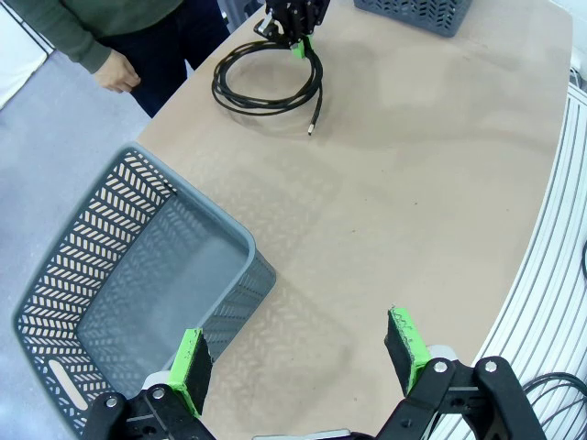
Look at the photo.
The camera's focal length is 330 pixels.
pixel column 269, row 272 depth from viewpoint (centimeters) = 36
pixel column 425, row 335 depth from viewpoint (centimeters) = 34
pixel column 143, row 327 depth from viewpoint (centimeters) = 41
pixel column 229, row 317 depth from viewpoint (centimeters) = 33
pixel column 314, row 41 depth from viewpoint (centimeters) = 51
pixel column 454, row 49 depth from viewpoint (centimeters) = 45
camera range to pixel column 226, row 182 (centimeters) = 46
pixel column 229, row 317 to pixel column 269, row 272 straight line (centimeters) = 7
